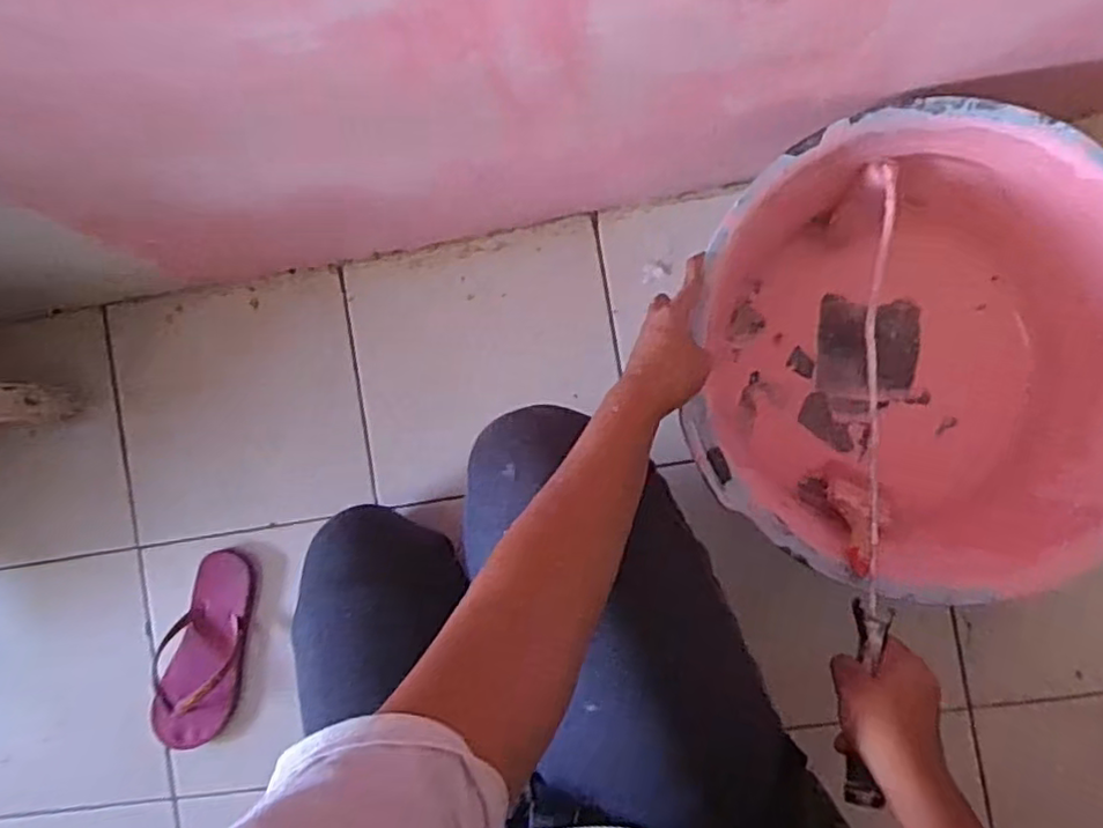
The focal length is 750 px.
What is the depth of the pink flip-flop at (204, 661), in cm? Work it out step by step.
Edges: (219, 549), (186, 750)
Real size ≈ 23.7 cm
Size in pixels = √((219 − 186)² + (750 − 549)²) = 204 px
Distance = focal length × real size / size in pixels = 750 × 23.7 / 204 = 87.1 cm
